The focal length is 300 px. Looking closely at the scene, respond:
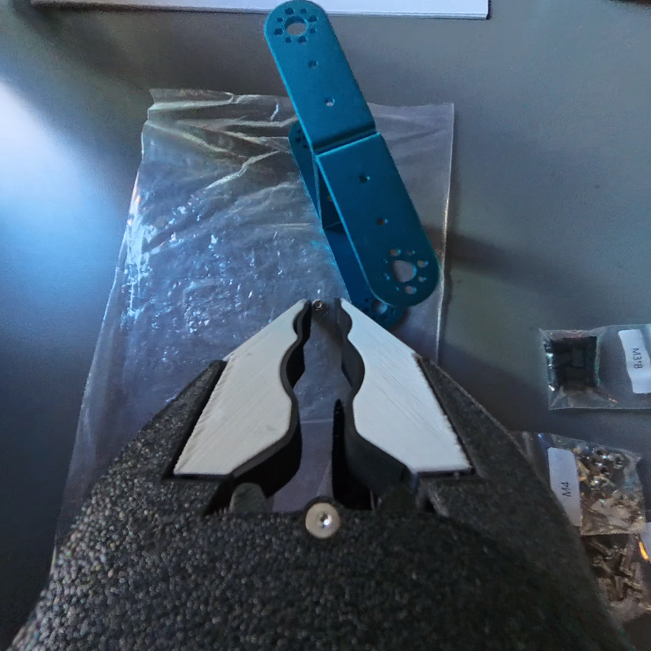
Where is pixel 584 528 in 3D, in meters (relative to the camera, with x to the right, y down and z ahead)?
(0.112, 0.089, 0.125)

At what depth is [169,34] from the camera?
0.616 feet

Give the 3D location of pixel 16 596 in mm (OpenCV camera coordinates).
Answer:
(-146, 128, 136)

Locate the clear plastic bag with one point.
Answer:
(210, 208)

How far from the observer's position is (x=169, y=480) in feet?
0.200

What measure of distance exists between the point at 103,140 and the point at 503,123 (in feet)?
0.759

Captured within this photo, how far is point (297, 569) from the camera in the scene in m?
0.045

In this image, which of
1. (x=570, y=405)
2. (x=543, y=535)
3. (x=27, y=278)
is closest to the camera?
(x=543, y=535)

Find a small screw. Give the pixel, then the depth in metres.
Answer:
(318, 304), 0.156 metres

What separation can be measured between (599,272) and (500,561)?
169 millimetres

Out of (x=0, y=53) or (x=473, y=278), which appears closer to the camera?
(x=473, y=278)

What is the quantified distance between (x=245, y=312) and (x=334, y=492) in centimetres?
10.0

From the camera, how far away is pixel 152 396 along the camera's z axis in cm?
15.1

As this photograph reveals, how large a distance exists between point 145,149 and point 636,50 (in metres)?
0.289

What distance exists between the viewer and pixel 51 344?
0.158 metres

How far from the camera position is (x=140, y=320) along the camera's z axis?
0.519ft

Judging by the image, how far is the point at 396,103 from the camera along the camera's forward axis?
17.4 cm

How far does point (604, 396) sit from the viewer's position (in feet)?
0.463

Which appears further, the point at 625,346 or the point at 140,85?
the point at 140,85
